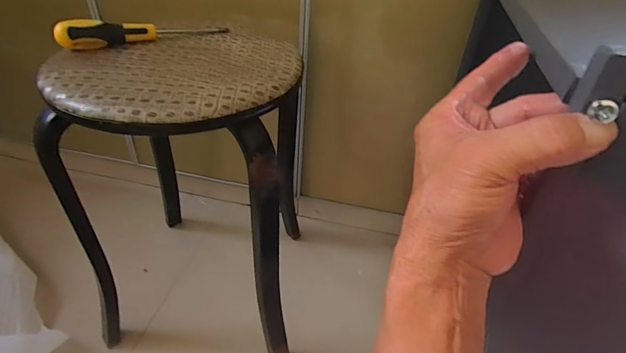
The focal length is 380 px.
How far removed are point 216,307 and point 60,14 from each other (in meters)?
1.179

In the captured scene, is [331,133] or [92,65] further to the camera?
[331,133]

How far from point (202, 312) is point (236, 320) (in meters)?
0.066

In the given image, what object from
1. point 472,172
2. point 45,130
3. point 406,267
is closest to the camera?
point 472,172

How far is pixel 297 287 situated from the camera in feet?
2.767

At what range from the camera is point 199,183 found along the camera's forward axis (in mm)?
844

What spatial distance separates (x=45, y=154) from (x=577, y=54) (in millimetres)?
649

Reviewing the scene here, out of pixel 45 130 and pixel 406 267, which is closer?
pixel 406 267

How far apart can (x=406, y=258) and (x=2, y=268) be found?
2.723 feet

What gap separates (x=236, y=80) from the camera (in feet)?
1.323

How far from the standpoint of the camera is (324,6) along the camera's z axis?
920mm

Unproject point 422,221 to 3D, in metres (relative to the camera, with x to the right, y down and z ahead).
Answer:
(0.059, 0.024, 0.205)

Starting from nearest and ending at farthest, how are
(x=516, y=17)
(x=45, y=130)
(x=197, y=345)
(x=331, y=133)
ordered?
1. (x=45, y=130)
2. (x=516, y=17)
3. (x=197, y=345)
4. (x=331, y=133)

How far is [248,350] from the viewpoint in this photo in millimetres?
641

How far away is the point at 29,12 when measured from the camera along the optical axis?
114.6 centimetres

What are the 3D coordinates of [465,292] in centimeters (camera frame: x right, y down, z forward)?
(8.1, 6.2, 20.5)

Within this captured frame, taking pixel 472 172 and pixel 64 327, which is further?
pixel 64 327

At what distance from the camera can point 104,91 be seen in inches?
14.62

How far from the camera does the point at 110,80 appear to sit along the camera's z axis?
1.274 ft

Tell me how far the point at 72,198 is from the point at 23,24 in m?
0.991

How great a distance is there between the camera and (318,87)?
979mm

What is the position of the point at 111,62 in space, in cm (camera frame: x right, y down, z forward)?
(-22.7, -12.8, 42.3)

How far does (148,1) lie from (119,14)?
65mm
